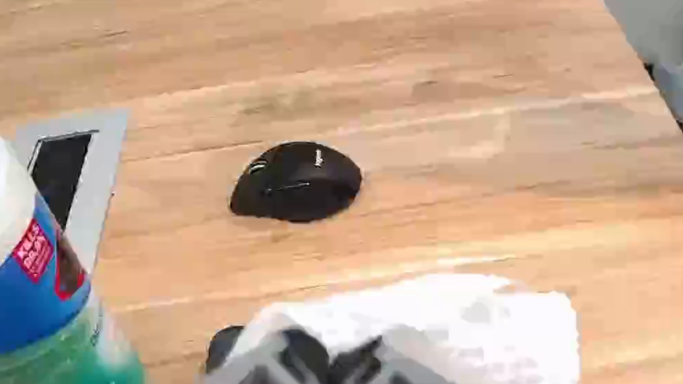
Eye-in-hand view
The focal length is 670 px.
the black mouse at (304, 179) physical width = 2.6 inches
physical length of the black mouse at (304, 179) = 3.8 inches
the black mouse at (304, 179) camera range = 20.7 inches
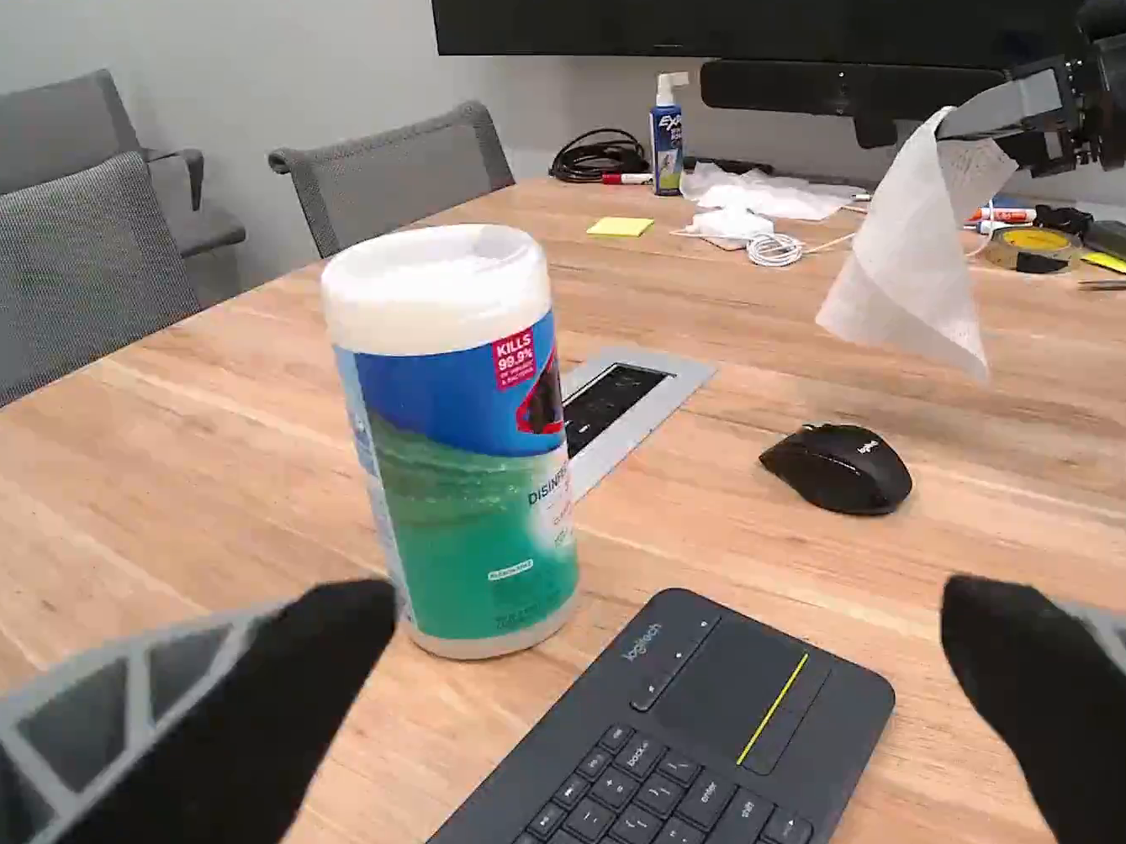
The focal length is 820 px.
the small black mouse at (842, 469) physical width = 3.2 inches
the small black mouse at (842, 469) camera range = 20.9 inches
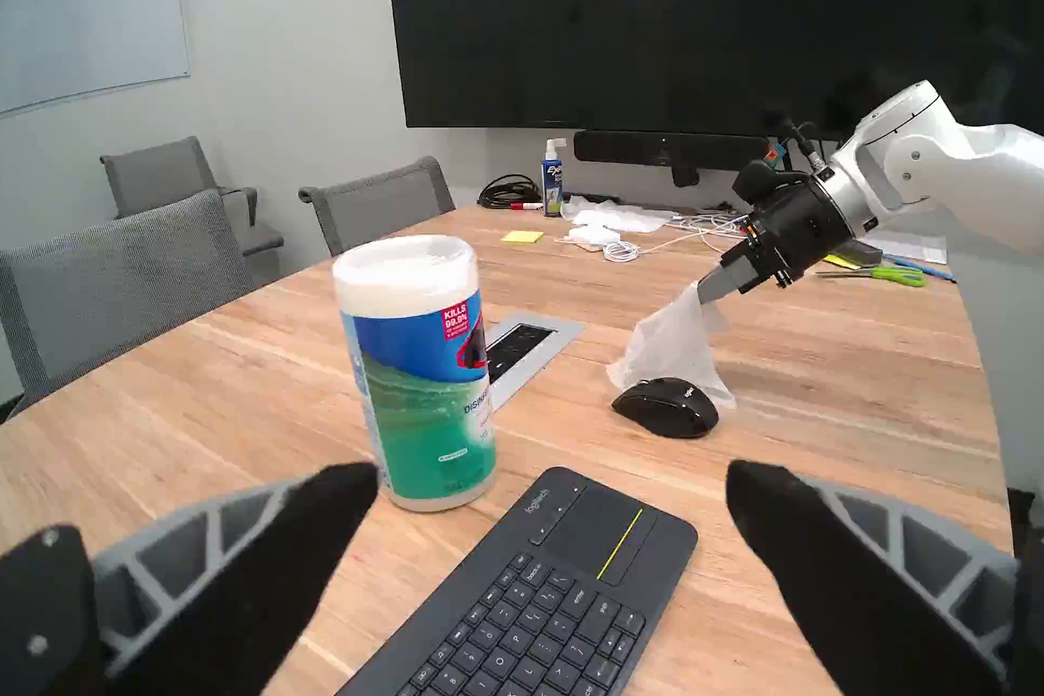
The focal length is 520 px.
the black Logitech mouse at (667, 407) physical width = 2.5 inches
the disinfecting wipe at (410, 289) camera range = 13.6 inches
